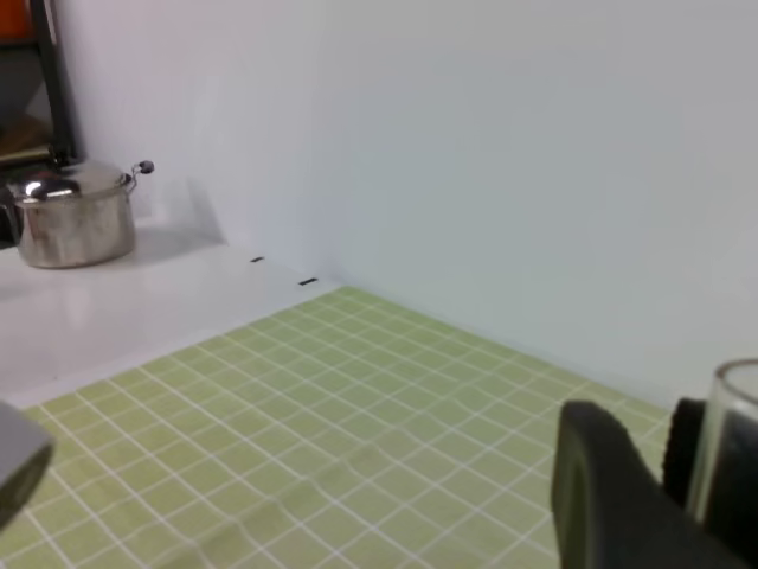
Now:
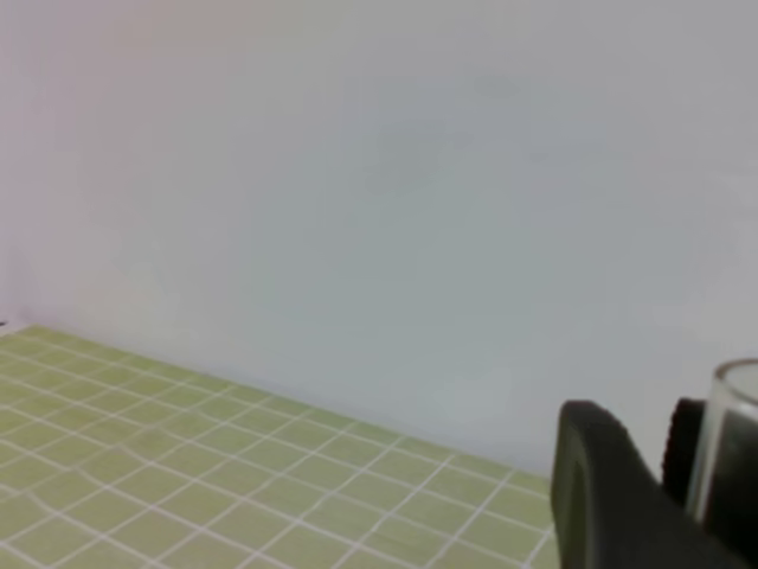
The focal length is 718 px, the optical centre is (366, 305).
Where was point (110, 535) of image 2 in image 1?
[469, 469]
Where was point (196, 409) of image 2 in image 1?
[495, 373]
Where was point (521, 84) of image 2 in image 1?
out of view
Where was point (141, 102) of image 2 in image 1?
[465, 132]
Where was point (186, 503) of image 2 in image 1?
[513, 451]
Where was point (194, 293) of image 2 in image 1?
[490, 280]
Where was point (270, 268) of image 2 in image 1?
[562, 270]
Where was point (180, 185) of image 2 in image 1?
[490, 198]
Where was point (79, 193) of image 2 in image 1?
[399, 193]
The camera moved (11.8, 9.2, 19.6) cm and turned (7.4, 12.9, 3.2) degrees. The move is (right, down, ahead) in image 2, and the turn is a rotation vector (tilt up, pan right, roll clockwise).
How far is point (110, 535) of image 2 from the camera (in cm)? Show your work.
Same point in image 1: (469, 469)
Lens distortion: small
With the camera's turn undone = (469, 469) rotated by (-7.4, -12.9, -3.2) degrees = (319, 567)
Disparity in x = 319 - 110 = 209 px
Pixels from centre = 319 - 366 = -47 px
Depth = (focal length · move right - pixels from centre · move ahead) / disparity = (718 · 11.8 - (-47) · 19.6) / 209 = (8472.4 - (-921.2)) / 209 = 9393.6 / 209 = 44.9 cm
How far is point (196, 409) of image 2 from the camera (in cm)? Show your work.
Same point in image 1: (495, 373)
Lens distortion: small
With the camera's turn undone = (495, 373) rotated by (-7.4, -12.9, -3.2) degrees = (339, 464)
Disparity in x = 339 - 196 = 143 px
Pixels from centre = 339 - 366 = -27 px
Depth = (focal length · move right - pixels from centre · move ahead) / disparity = (718 · 11.8 - (-27) · 19.6) / 143 = (8472.4 - (-529.2)) / 143 = 9001.6 / 143 = 62.9 cm
